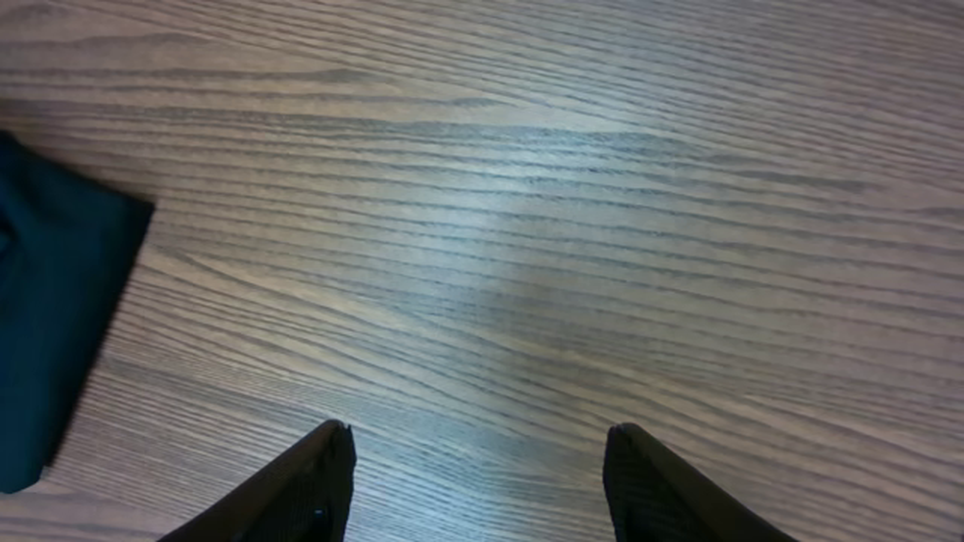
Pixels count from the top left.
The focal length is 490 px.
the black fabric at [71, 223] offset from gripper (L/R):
left by 23.0 centimeters
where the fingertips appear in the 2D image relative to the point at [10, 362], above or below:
below
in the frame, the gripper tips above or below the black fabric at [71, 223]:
below
